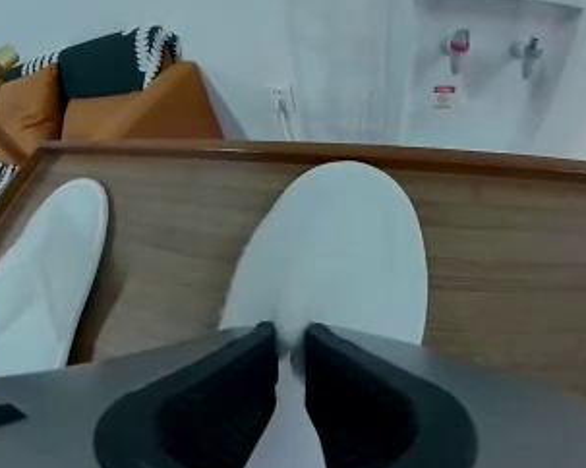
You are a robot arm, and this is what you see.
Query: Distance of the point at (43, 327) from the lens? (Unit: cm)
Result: 17.7 centimetres
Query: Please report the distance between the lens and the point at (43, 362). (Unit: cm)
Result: 16.5 centimetres
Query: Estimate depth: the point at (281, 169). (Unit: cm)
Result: 22.3 centimetres
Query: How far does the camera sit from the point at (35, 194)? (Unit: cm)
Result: 27.0 centimetres
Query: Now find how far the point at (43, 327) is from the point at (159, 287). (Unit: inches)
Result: 4.0 inches
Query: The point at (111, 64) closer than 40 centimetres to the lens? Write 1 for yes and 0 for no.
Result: 0
